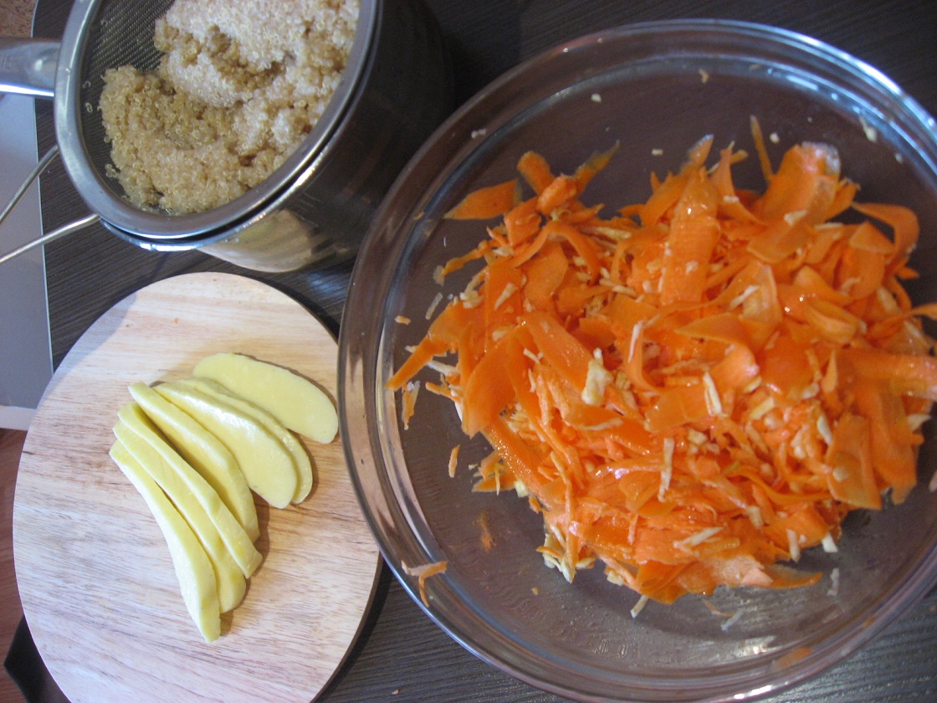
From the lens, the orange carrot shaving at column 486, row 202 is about 13.9 in away.
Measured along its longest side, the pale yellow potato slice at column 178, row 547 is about 3.9 in.
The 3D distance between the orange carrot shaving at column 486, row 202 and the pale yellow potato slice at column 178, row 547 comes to 8.1 in.
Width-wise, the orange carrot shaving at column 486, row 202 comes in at 0.5 in.
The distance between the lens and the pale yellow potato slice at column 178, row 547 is 15.8 in.
